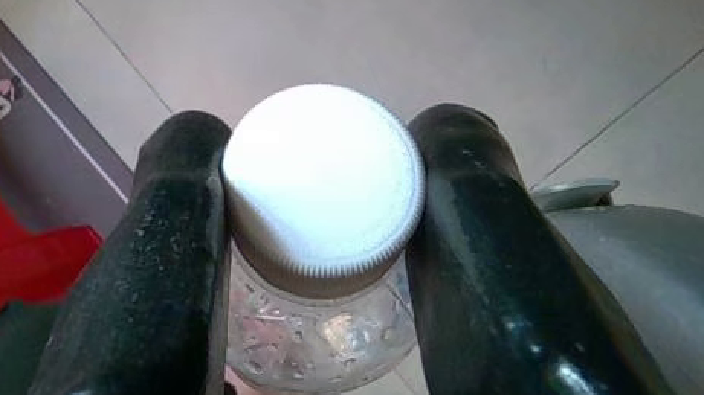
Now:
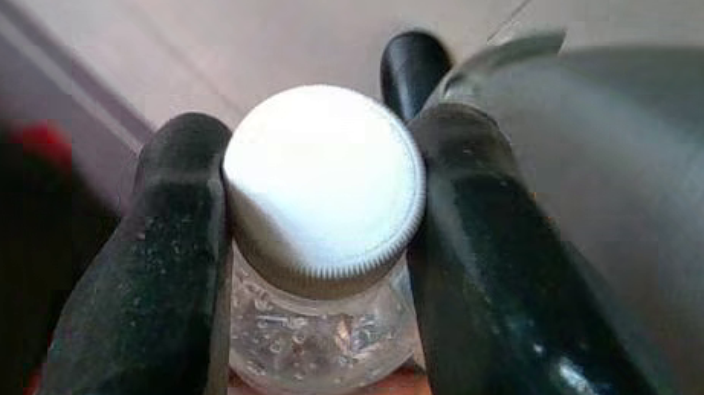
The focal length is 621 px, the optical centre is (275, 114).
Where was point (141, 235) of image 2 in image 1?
on the gripper
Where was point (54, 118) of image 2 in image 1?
[97, 216]
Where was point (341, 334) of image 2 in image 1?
moved
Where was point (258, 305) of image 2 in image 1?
moved
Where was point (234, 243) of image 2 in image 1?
on the gripper
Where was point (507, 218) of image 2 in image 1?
on the gripper
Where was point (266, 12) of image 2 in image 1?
hidden
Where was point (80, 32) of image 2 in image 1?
[133, 139]
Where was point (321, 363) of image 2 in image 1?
moved
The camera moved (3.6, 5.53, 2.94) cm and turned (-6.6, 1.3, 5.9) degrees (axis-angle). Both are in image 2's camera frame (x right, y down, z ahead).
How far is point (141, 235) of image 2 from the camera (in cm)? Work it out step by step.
Match in image 1: it moves with the camera, so can't triangulate
Depth by eye ~ 6.6 cm
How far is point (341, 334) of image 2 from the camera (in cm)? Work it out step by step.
Match in image 1: it moved, so can't triangulate
Depth by eye ~ 11.8 cm
